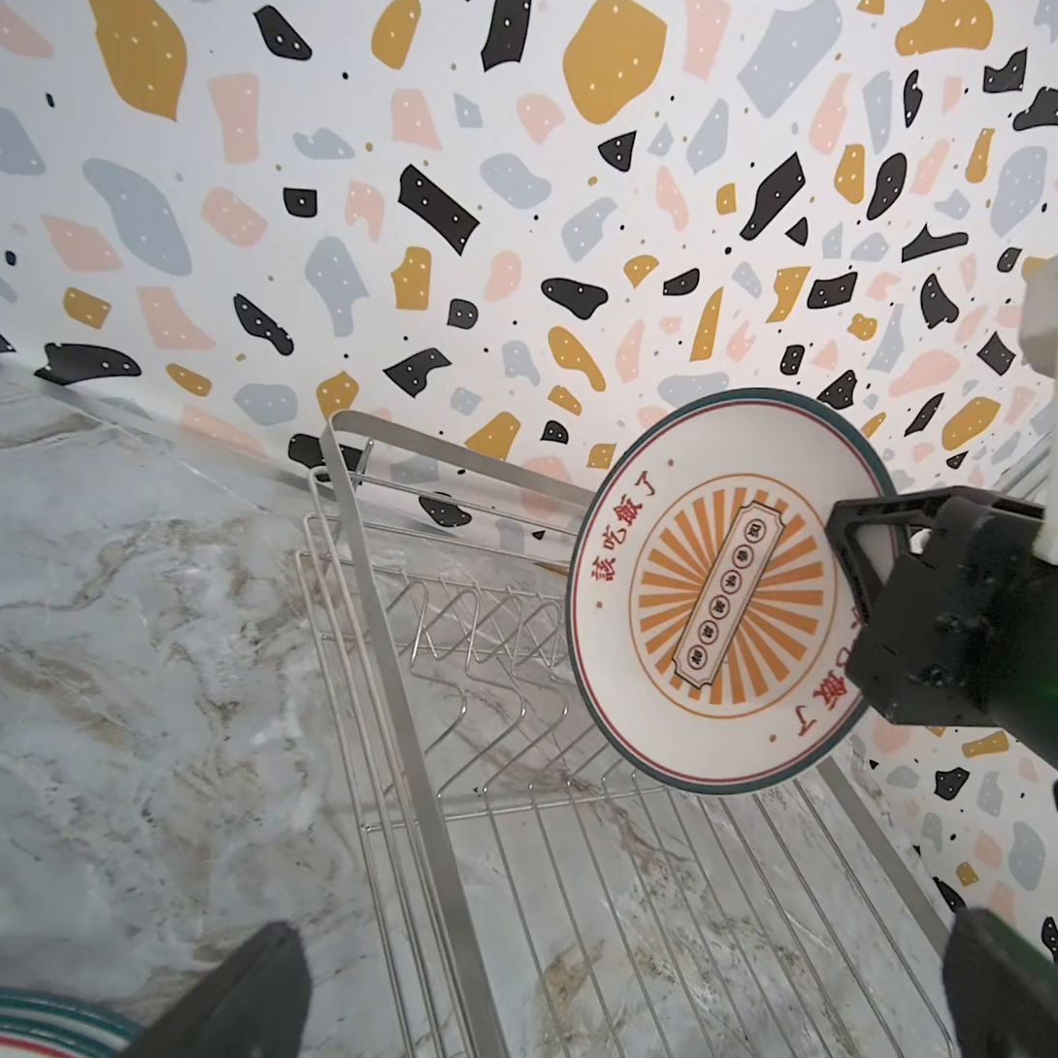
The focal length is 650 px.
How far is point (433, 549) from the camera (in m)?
0.52
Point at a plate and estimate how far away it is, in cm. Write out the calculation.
Position in the image: (716, 622)
Edges: (698, 790), (751, 390)
Apparent size = √((751 − 698)² + (790 − 390)²) = 403 px
True size ≈ 17.8 cm
Depth = focal length × true size / apparent size = 650 × 17.8 / 403 = 28.7 cm
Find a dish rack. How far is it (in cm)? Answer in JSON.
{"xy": [665, 962], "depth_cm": 39.1}
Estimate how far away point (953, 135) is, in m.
0.50
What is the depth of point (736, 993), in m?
0.41
